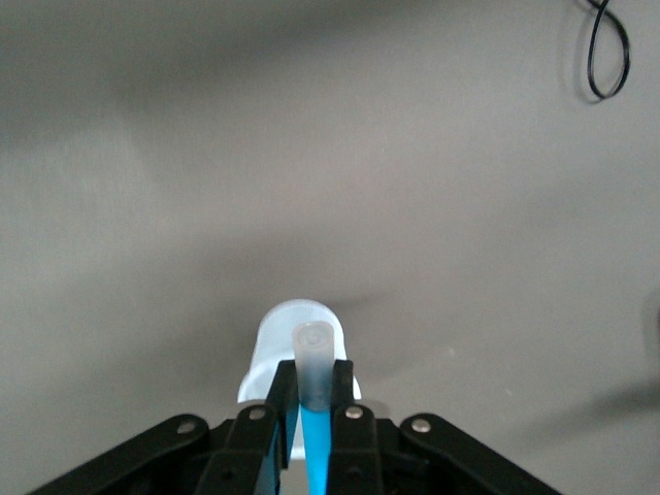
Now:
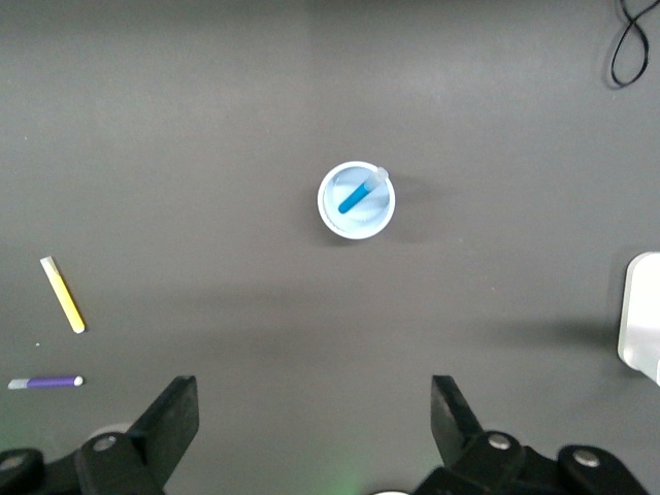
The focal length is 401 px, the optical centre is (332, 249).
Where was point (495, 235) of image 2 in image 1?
[493, 331]
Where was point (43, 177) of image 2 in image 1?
out of view
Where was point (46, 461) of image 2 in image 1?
on the gripper
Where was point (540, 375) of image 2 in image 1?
[589, 464]
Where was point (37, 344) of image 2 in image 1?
out of view
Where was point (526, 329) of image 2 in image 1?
[559, 421]
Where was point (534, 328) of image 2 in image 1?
[568, 417]
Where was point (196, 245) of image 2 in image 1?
hidden
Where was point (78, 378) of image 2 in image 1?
out of view
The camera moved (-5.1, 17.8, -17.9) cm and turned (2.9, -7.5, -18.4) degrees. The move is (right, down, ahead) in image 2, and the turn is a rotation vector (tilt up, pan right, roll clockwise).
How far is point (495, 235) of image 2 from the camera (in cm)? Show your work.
Same point in image 1: (493, 331)
Lens distortion: small
With the camera's turn undone = (493, 331) rotated by (-2.9, 7.5, 18.4) degrees = (519, 417)
Disparity in y = 417 - 235 = 182 px
Pixels from centre = 417 - 249 = 168 px
Depth = (focal length · move down - pixels from centre · move ahead) / disparity = (401 · 17.8 - 168 · (-17.9)) / 182 = (7137.8 - (-3007.2)) / 182 = 10145 / 182 = 55.7 cm
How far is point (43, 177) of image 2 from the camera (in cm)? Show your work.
Same point in image 1: out of view, so can't triangulate
Depth by eye ≈ 60.9 cm
